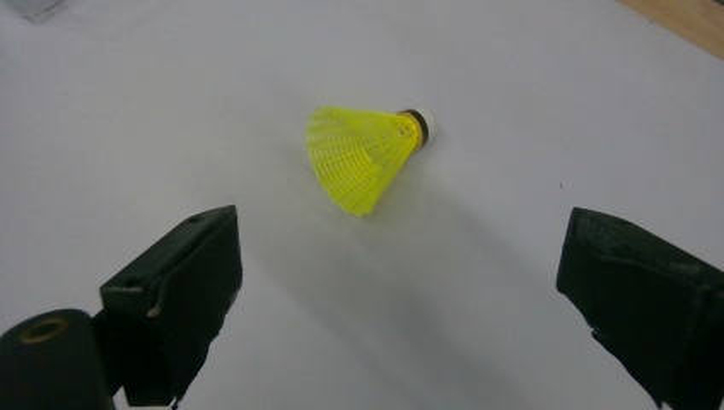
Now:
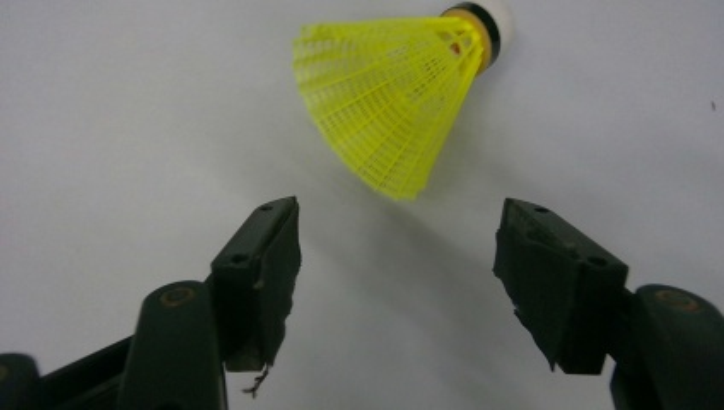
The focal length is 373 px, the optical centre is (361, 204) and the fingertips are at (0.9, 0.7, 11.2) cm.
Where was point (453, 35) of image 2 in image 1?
[401, 125]
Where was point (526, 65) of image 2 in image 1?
[447, 150]
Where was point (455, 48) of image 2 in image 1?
[401, 132]
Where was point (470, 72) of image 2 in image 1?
[408, 147]
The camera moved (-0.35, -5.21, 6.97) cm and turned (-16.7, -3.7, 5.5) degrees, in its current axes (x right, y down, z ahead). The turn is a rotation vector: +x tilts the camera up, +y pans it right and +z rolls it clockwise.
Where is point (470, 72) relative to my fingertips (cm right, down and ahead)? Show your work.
Match in image 1: (408, 147)
Lens distortion: small
Corrected for the turn = (408, 147) rotated by (16.7, 3.7, -5.5) degrees = (427, 20)
Shift in y = 20 - 72 = -52 px
Pixels from centre = 20 - 204 = -184 px
Depth = (focal length * move down - pixels from centre * move ahead) / shift = (373 * (-5.21) - (-184) * 6.97) / (-52) = (-1943.33 - (-1282.48)) / (-52) = -660.85 / (-52) = 12.7 cm
Right of the camera = (x - centre x) * depth / focal length = (470 - 361) * 12.7 / 373 = 3.7 cm
Down from the camera = (y - centre y) * depth / focal length = (72 - 204) * 12.7 / 373 = -4.5 cm
Offset = (right, down, depth) - fingertips = (3.7, -4.5, 12.7) - (0.9, 0.7, 11.2) = (2.8, -5.2, 1.5) cm
If I closed now, would that point be between the fingertips? no
